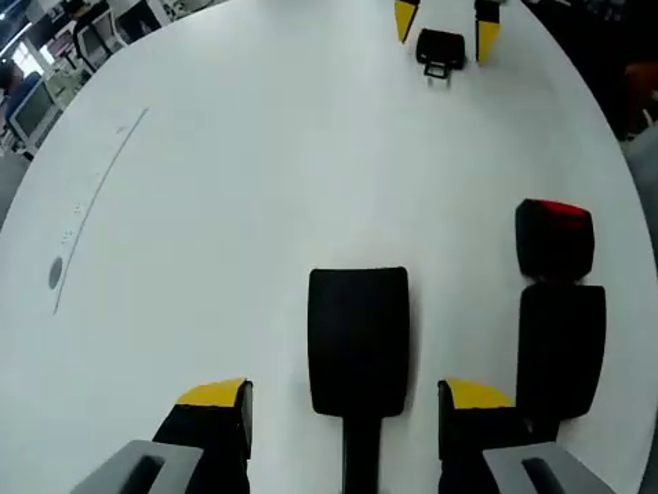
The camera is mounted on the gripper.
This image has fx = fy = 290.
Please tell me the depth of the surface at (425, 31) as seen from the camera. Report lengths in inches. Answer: Approximately 9.0 in.
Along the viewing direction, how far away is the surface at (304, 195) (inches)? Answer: Approximately 8.1 in.
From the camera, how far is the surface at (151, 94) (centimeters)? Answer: Approximately 34.8 cm.
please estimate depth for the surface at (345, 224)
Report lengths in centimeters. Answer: Approximately 19.1 cm.
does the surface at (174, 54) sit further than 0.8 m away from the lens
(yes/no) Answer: No.
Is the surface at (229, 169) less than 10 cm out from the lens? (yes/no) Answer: No.
